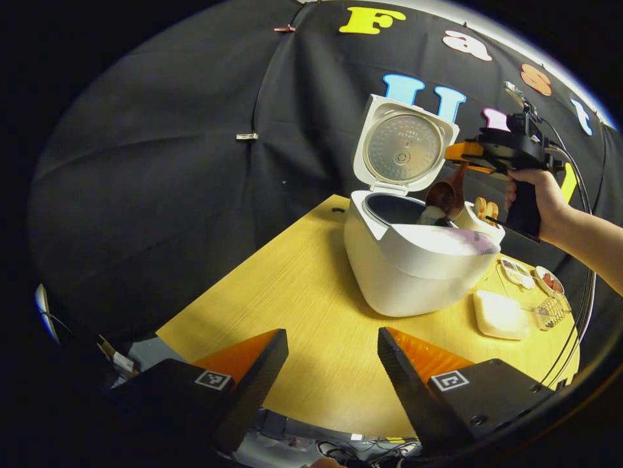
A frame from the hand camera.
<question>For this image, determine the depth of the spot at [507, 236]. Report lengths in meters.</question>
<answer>Estimated at 0.577 meters.</answer>
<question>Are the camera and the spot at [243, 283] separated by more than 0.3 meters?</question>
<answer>Yes</answer>
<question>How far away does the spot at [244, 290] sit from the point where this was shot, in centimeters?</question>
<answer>It's 35.3 centimeters away.</answer>
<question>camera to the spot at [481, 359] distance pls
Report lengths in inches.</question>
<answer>It's 8.5 inches away.</answer>
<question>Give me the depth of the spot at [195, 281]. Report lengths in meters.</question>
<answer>It's roughly 0.801 meters from the lens.</answer>
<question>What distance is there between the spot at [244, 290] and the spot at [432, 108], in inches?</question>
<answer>My estimate is 34.7 inches.</answer>
